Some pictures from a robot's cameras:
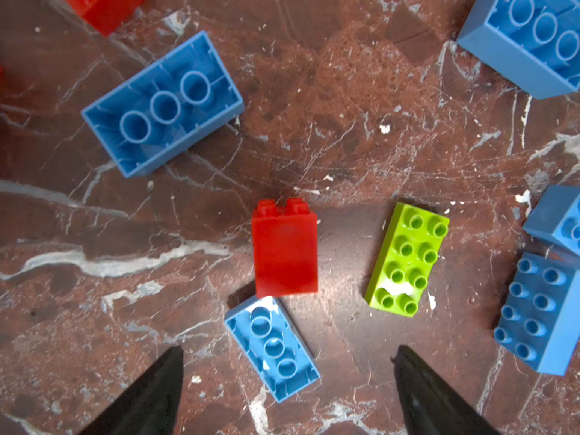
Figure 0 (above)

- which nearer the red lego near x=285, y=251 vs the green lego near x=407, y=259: The red lego.
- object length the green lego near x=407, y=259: 6 cm.
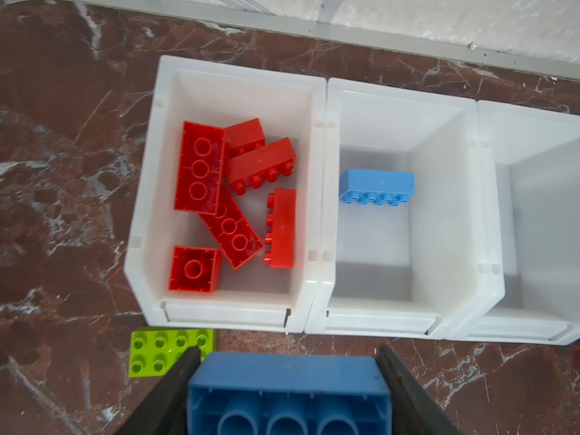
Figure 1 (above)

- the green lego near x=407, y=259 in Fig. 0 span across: 3 cm.
